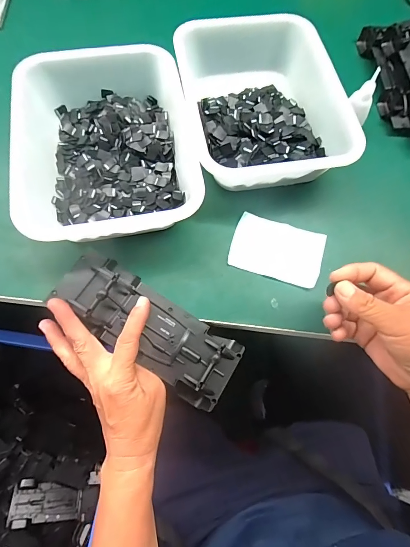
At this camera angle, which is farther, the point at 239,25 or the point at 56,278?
the point at 239,25

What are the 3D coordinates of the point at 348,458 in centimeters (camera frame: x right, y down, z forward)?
(18.4, 23.7, 40.4)

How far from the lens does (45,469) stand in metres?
0.689

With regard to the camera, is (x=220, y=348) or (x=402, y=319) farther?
(x=220, y=348)

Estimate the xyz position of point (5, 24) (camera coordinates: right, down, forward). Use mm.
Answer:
(-303, -378, 477)

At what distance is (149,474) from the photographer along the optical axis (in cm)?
27.9

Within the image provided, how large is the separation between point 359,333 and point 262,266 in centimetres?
11.8

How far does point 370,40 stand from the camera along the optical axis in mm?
474

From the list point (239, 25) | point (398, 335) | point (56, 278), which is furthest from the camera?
point (239, 25)

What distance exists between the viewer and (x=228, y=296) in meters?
0.342

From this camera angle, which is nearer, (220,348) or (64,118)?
(220,348)

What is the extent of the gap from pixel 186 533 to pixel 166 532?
26 mm

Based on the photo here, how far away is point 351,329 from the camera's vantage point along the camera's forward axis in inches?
12.02

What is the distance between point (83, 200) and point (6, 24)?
359mm

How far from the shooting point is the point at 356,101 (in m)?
0.384

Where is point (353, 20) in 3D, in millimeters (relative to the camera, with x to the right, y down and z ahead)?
(256, -436, 542)

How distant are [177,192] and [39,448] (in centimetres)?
67.4

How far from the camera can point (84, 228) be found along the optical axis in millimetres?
339

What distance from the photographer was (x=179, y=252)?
359mm

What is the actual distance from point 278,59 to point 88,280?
398 mm

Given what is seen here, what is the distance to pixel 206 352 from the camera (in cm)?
31.9

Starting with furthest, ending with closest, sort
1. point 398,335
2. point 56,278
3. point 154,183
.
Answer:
point 154,183 > point 56,278 > point 398,335

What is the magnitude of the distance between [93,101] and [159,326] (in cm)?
31.7
